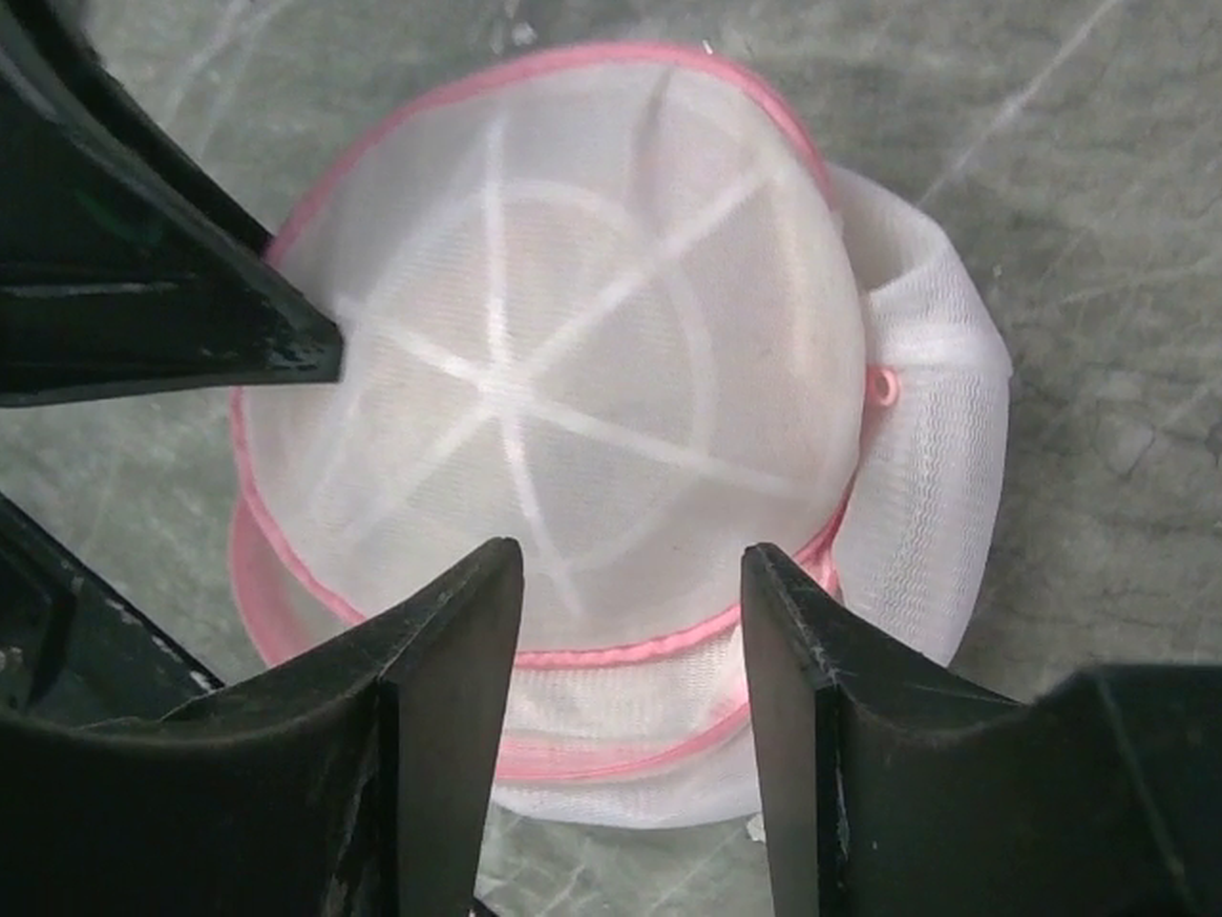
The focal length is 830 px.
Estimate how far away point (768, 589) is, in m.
0.11
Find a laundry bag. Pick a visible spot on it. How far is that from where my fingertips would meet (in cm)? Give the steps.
Where the fingertips would meet: at (632, 559), depth ≈ 14.9 cm
Laundry bag: at (680, 358), depth ≈ 16.9 cm
Forward = object depth - fingertip depth = 16.9 - 14.9 = 2.0 cm
Right of the fingertips ≈ 0.9 cm
Down from the fingertips ≈ -3.8 cm
Straight-line distance = √(forward² + right² + down²) = √(2.0² + 0.9² + (-3.8)²) = 4.4 cm
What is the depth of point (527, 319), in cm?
17.9
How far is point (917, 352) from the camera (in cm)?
16.1
